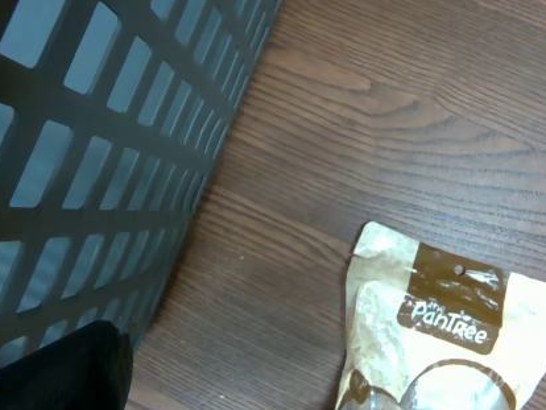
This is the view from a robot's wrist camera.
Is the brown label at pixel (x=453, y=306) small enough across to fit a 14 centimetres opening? yes
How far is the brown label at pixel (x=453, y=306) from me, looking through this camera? 30.2 centimetres
